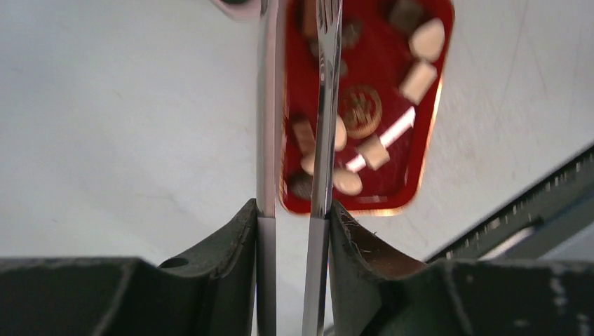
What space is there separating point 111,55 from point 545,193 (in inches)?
21.98

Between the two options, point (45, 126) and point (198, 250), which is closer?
point (198, 250)

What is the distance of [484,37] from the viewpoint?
0.323m

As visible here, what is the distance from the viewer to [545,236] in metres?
0.448

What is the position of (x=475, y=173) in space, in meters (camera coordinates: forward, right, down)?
(0.390, 0.234, 0.007)

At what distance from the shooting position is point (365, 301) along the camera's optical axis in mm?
66

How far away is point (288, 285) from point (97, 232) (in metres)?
0.243

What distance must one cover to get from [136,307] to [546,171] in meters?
0.518

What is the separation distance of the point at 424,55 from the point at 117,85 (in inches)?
11.87

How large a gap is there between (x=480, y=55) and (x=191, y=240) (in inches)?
15.50

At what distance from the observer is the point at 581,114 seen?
381mm

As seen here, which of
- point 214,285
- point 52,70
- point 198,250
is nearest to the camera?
point 214,285

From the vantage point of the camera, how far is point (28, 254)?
0.337 metres

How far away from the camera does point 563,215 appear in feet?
1.435

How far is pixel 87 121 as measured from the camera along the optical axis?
0.294 metres

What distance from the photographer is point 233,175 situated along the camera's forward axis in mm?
339

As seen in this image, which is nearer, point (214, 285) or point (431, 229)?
point (214, 285)

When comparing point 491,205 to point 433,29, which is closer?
point 433,29

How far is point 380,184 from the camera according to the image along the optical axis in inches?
14.67

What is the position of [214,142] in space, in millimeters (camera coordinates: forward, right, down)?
(322, -88, -27)

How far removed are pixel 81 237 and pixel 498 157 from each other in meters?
0.515

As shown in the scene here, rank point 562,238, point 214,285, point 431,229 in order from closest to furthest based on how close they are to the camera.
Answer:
point 214,285 → point 431,229 → point 562,238

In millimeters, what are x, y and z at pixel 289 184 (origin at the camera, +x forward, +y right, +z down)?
(343, -8, 18)
